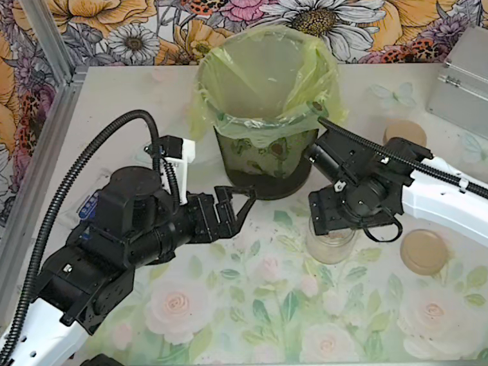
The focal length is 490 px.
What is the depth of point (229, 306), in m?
0.86
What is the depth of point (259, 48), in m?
0.92
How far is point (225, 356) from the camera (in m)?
0.81
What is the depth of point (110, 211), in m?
0.53
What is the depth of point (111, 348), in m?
0.82
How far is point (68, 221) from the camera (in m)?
0.94
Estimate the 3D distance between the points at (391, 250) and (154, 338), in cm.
45.2
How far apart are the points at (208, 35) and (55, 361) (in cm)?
84.5
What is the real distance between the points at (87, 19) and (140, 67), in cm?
17.8
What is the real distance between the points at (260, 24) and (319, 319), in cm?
66.6
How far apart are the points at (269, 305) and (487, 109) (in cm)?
58.7
